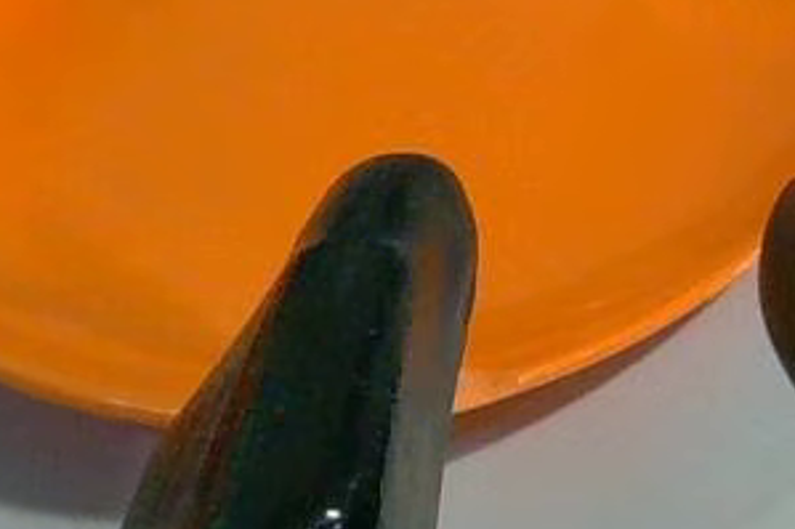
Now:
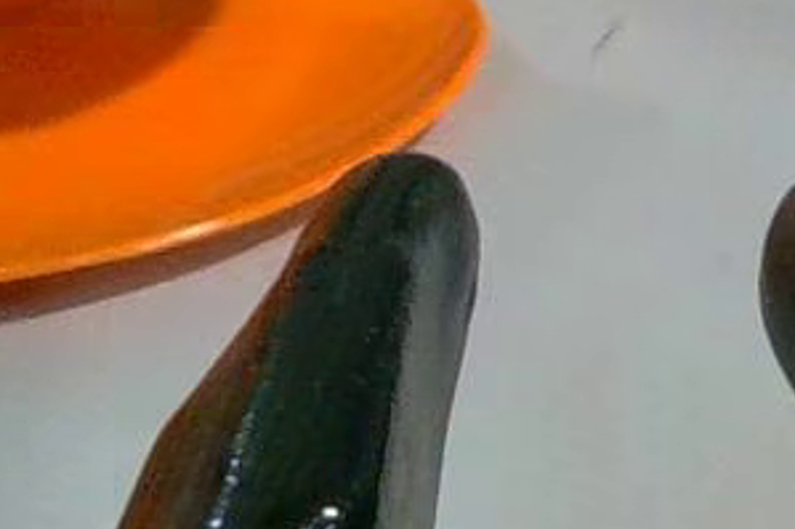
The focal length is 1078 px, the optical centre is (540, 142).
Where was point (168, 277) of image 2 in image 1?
out of view
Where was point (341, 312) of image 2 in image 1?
on the gripper
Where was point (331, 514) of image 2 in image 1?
on the gripper
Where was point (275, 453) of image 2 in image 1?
on the gripper
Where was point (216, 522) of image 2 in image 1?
on the gripper
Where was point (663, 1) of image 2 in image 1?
out of view
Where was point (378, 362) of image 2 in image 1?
on the gripper
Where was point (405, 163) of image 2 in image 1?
on the gripper
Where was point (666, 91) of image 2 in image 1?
out of view
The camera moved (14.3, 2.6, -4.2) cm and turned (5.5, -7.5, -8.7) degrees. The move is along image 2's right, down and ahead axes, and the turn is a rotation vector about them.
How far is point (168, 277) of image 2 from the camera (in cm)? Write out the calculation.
Same point in image 1: out of view, so can't triangulate
Depth ≈ 20.7 cm
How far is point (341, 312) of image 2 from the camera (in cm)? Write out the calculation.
Same point in image 1: it moves with the camera, so can't triangulate
Depth ≈ 7.2 cm
